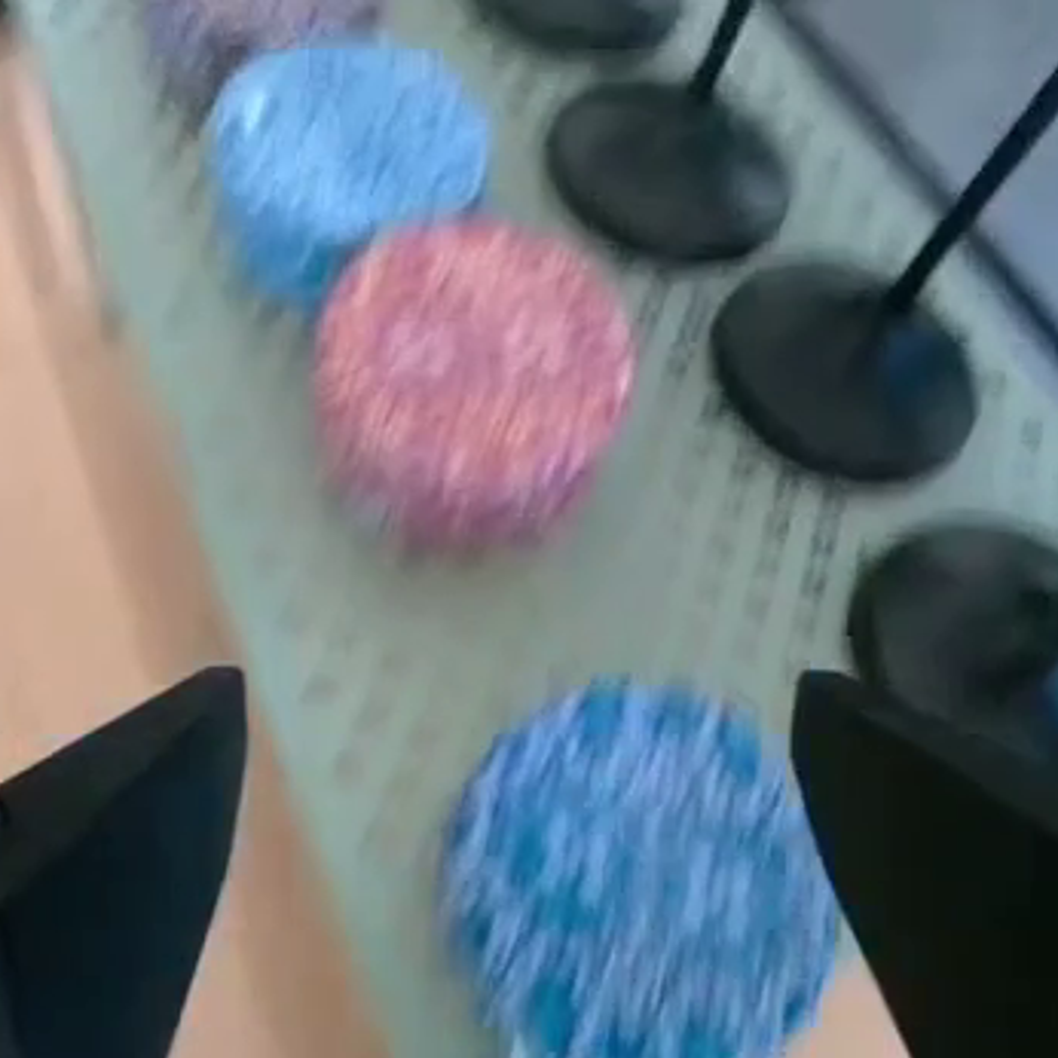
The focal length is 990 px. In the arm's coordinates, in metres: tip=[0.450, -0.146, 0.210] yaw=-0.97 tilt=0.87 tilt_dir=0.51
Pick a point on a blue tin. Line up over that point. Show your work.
Blue tin: at (643, 873)
Where the gripper would land: (467, 825)
Offset right in the image ~ 0.027 m
Offset up in the image ~ -0.007 m
Image right, in the arm's axes = (cos(yaw), sin(yaw)) = (cos(-0.97), sin(-0.97)) = (0.565, -0.825)
Image up, in the arm's axes = (-sin(yaw), cos(yaw)) = (0.825, 0.565)
Move = offset right * image right + offset up * image up = 0.027 * (0.565, -0.825) + (-0.007) * (0.825, 0.565) = (0.009, -0.026) m
Goal = tip + move = (0.450, -0.146) + (0.009, -0.026) = (0.459, -0.172) m
Distance to move = sqrt(0.009**2 + (-0.026)**2) = 0.028 m
Already lined up (within 0.02 m)? 0.028 >= 0.02, so no
